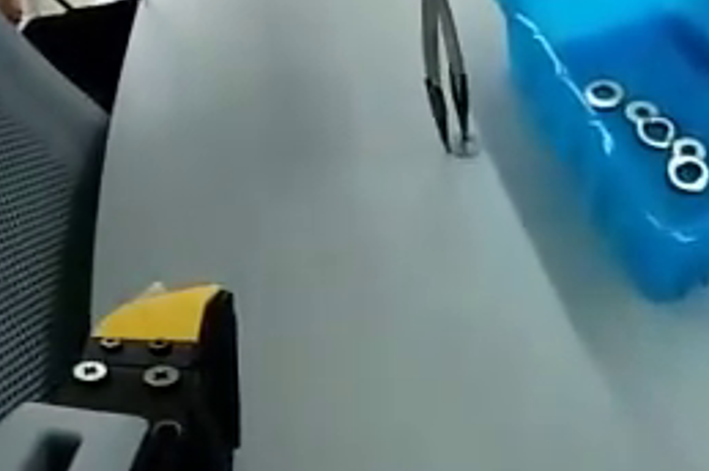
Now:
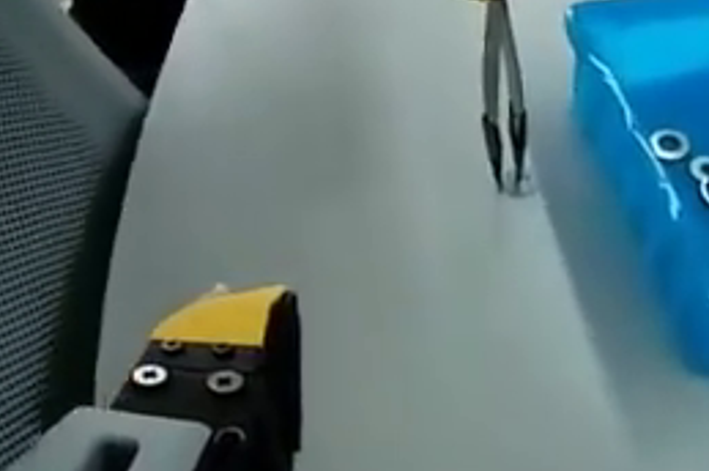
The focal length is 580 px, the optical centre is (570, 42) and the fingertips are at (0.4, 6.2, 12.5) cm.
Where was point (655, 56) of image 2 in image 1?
[583, 12]
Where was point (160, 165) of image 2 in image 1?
[126, 175]
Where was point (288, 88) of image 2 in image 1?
[240, 89]
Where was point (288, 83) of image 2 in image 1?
[239, 84]
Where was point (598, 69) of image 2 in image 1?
[527, 27]
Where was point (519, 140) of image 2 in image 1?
[462, 102]
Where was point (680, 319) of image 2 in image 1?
[626, 252]
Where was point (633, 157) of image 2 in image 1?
[567, 105]
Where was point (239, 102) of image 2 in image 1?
[195, 108]
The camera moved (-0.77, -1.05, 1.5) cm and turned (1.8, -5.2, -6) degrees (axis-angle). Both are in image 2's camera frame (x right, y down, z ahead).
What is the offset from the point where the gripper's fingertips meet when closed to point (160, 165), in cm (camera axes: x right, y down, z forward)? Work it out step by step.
In image 1: (126, 175)
Lens distortion: too large to triangulate
Estimated depth ≈ 23.3 cm
Right of the camera ≈ -20.6 cm
Down from the camera ≈ 6.2 cm
From the fingertips = (right, down, depth) - fingertips = (-20.6, 6.2, 23.3) - (0.4, 6.2, 12.5) = (-21.0, 0.0, 10.8) cm
Between the fingers? no
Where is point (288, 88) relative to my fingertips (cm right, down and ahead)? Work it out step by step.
In image 1: (240, 89)
Lens distortion: too large to triangulate
Estimated depth ≈ 28.7 cm
Right of the camera ≈ -15.2 cm
Down from the camera ≈ 2.5 cm
From the fingertips = (right, down, depth) - fingertips = (-15.2, 2.5, 28.7) - (0.4, 6.2, 12.5) = (-15.6, -3.7, 16.2) cm
Between the fingers? no
